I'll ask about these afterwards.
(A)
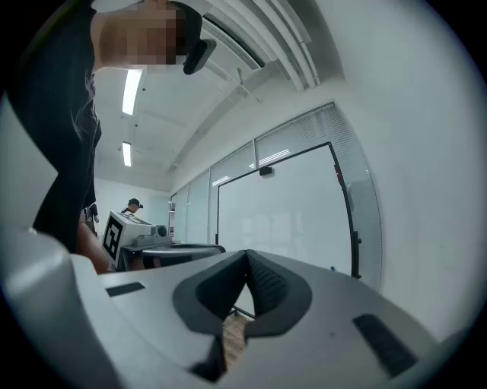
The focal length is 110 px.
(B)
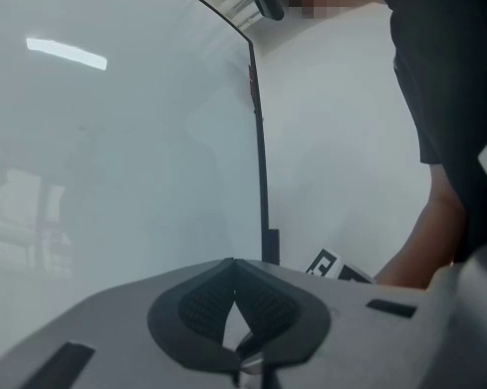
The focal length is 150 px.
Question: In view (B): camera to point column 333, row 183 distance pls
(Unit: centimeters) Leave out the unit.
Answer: 68

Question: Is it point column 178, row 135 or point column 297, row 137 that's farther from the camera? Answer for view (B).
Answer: point column 297, row 137

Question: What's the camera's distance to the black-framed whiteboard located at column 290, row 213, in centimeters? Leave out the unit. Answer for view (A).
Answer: 77

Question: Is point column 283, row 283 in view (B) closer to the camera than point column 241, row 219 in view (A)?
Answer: Yes.

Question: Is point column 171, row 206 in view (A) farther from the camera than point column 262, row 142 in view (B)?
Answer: Yes.

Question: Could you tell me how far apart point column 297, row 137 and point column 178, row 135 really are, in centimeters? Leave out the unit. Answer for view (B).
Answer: 80

